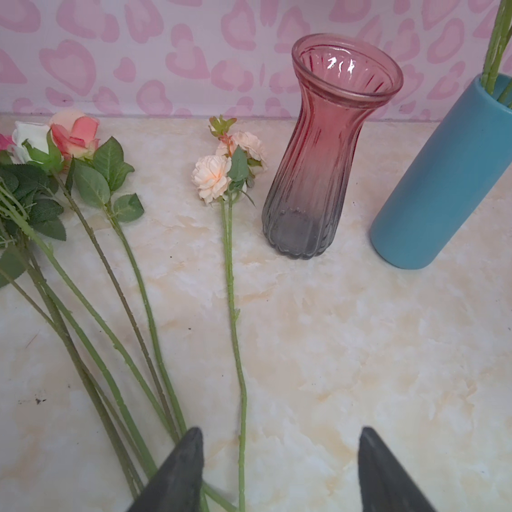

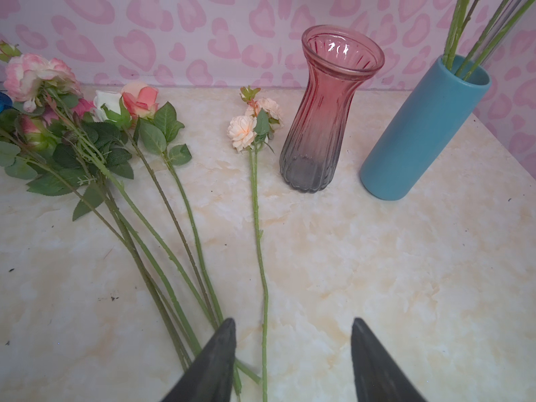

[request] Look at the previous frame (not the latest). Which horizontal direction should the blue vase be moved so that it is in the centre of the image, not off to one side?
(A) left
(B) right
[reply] A
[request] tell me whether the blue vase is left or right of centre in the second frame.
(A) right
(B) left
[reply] A
